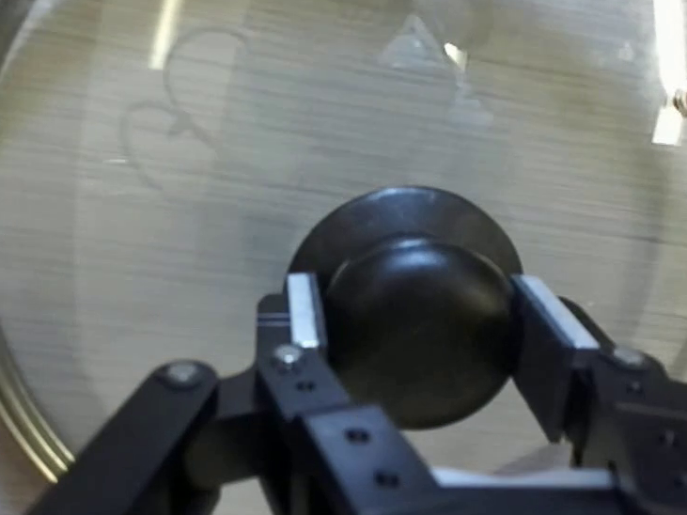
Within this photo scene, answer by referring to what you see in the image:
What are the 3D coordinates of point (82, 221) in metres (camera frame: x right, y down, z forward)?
(-0.076, -0.011, 0.196)

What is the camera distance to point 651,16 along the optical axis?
0.671ft

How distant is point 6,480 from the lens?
0.220 meters

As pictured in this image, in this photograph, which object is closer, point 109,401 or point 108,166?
point 108,166

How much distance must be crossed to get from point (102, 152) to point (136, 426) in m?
0.109

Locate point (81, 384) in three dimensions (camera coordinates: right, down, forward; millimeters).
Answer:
(-83, 40, 213)

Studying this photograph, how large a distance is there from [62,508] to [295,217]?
0.129 metres

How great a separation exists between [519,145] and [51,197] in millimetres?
138

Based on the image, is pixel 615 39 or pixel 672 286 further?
pixel 672 286

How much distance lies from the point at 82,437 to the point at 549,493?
16.7cm

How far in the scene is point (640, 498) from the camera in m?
0.090

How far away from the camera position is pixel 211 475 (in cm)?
11.7

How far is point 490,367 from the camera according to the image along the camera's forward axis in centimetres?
15.7

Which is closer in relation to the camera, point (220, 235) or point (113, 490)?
point (113, 490)

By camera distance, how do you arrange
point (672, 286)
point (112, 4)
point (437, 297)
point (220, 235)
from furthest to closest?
point (672, 286) > point (220, 235) > point (112, 4) > point (437, 297)

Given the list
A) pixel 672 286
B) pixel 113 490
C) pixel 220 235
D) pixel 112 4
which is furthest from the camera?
pixel 672 286

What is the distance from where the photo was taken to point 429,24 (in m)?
0.195

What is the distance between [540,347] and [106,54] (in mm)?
133

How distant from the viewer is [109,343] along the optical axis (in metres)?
0.210

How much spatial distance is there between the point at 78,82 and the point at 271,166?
0.058 meters

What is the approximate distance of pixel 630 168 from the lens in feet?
0.719

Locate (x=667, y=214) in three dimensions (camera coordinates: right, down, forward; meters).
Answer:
(0.102, -0.014, 0.227)

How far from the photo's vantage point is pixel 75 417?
216mm
